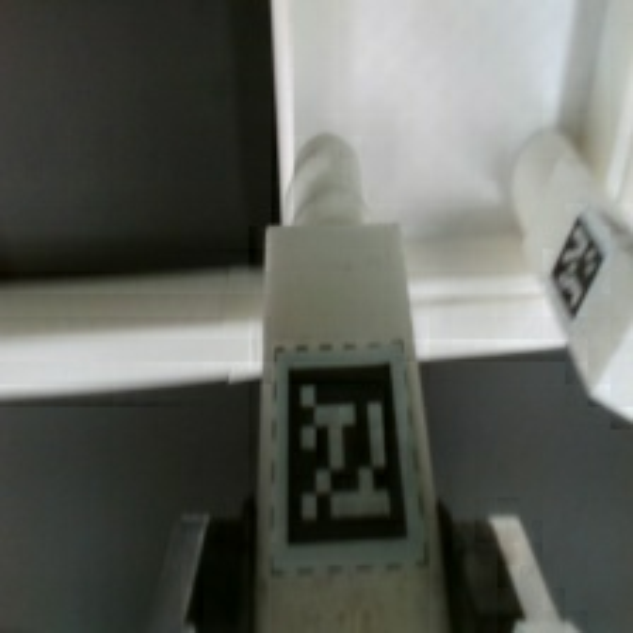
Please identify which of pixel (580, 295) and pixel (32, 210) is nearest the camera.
pixel (580, 295)
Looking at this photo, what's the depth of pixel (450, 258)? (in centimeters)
24.4cm
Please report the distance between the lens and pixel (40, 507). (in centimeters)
31.1cm
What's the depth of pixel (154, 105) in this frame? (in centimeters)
22.1cm
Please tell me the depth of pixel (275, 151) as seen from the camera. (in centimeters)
23.2cm
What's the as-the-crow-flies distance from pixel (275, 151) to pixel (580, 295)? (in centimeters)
14.6cm
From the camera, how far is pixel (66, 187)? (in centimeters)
23.3cm
